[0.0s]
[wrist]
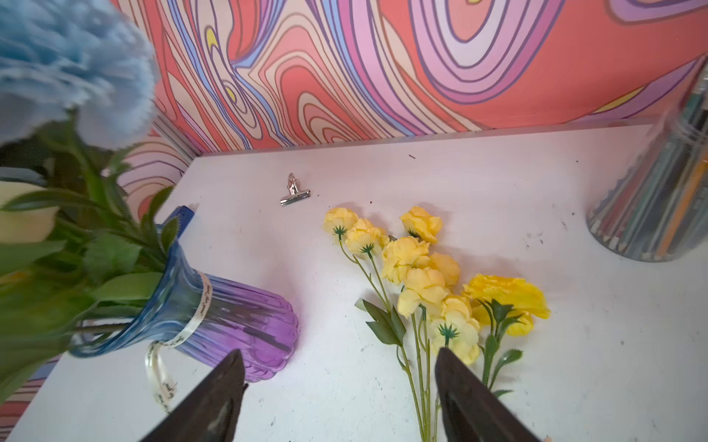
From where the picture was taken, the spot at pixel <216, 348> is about 0.248 m away.
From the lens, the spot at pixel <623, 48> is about 0.322 m away.
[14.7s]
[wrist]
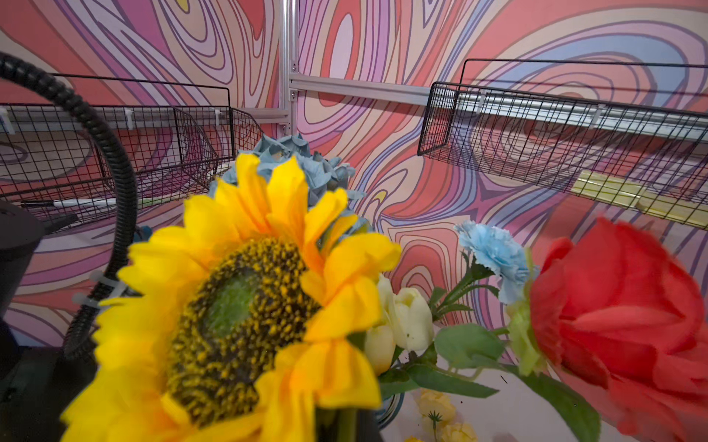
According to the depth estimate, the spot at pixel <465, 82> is 0.464 m from the camera.
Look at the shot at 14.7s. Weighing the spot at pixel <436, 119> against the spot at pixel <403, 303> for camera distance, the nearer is the spot at pixel <403, 303>.
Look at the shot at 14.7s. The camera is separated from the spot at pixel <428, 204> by 0.567 m.
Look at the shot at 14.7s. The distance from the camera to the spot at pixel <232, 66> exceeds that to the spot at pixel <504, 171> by 0.070 m.
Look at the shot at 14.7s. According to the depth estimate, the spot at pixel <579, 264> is 0.109 m from the camera.
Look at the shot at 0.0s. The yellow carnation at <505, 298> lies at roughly 0.254 m from the camera.
